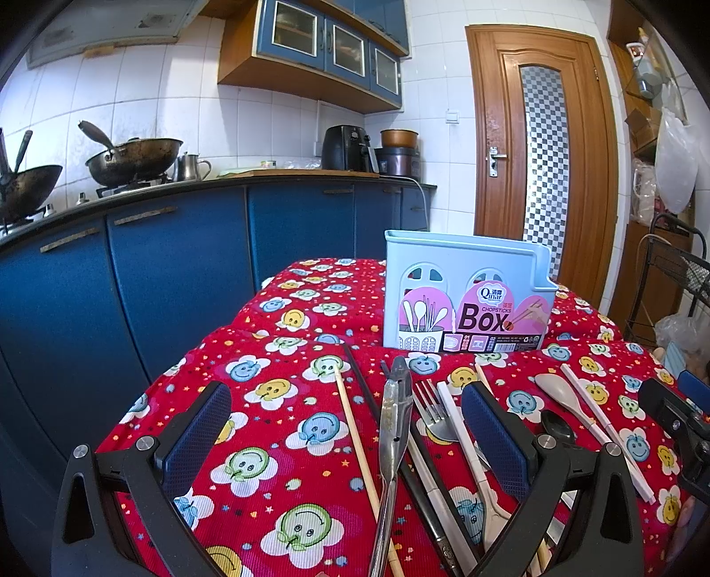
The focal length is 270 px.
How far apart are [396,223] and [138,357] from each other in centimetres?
120.4

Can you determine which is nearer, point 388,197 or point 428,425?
point 428,425

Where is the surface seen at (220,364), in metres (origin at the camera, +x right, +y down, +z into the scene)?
(-0.121, 0.057, 0.235)

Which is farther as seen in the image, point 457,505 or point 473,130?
point 473,130

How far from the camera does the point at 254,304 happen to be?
1.164ft

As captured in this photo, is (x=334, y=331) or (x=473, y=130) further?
(x=473, y=130)

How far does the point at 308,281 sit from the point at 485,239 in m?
0.280

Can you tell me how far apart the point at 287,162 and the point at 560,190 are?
1.484 m

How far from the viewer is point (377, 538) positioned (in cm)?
9.8

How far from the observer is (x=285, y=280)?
1.440 feet

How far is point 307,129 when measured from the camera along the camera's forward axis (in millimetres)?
1306

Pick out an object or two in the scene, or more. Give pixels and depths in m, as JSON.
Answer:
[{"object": "white chopstick", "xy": [457, 426], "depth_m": 0.158}, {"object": "counter", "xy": [310, 177], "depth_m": 0.805}]

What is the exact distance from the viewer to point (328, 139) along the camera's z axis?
121.5 centimetres

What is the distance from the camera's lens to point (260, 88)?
99.9cm

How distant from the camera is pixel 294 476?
136mm

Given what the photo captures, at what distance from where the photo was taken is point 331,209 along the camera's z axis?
3.048 ft

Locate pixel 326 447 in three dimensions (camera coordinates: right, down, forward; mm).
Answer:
(-14, 91, 158)

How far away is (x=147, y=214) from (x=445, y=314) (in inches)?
23.99
